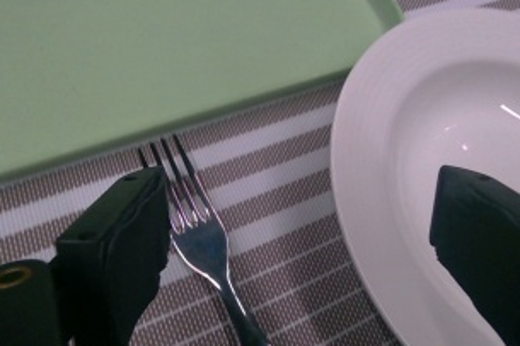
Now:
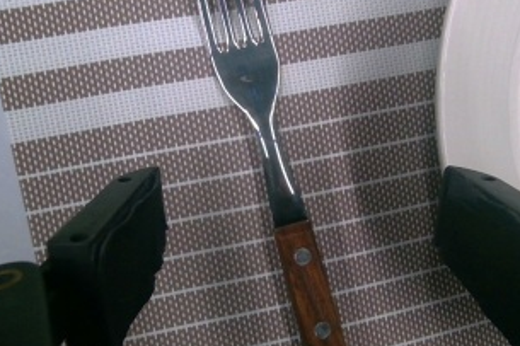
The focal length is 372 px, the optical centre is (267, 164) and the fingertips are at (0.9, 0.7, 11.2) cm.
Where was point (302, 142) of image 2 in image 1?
[257, 289]
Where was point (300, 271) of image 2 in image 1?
out of view
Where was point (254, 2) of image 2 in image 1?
[198, 191]
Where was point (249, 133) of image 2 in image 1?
[213, 293]
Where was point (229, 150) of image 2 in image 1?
[198, 311]
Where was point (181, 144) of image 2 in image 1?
[157, 315]
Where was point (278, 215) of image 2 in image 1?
out of view
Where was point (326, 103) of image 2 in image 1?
[269, 253]
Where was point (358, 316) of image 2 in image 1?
out of view
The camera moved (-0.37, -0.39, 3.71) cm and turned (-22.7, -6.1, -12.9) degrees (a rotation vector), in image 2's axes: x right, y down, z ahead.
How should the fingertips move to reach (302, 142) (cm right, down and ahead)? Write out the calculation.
Same point in image 1: (257, 289)
Lens distortion: small
Corrected for the turn = (257, 289) rotated by (22.7, 6.1, 12.9) degrees = (286, 138)
Disparity in x = 286 - 302 = -16 px
Pixels from centre = 286 - 267 = 19 px
Depth = (focal length · move right - pixels from centre · move ahead) / disparity = (372 · (-0.37) - 19 · 3.71) / (-16) = (-137.64 - 70.49) / (-16) = -208.13 / (-16) = 13.0 cm
Right of the camera = (x - centre x) · depth / focal length = (302 - 267) · 13.0 / 372 = 1.2 cm
Down from the camera = (y - centre y) · depth / focal length = (142 - 164) · 13.0 / 372 = -0.8 cm
From the fingertips = (right, down, depth) - fingertips = (1.2, -0.8, 13.0) - (0.9, 0.7, 11.2) = (0.3, -1.5, 1.8) cm
Between the fingers? no
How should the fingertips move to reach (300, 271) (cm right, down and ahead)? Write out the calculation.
Same point in image 1: out of view, so can't triangulate
Depth by eye ≈ 12.5 cm
Right of the camera = (x - centre x) · depth / focal length = (300 - 267) · 12.5 / 372 = 1.1 cm
Down from the camera = (y - centre y) · depth / focal length = (271 - 164) · 12.5 / 372 = 3.6 cm
From the fingertips = (right, down, depth) - fingertips = (1.1, 3.6, 12.5) - (0.9, 0.7, 11.2) = (0.2, 2.9, 1.3) cm
Between the fingers? no
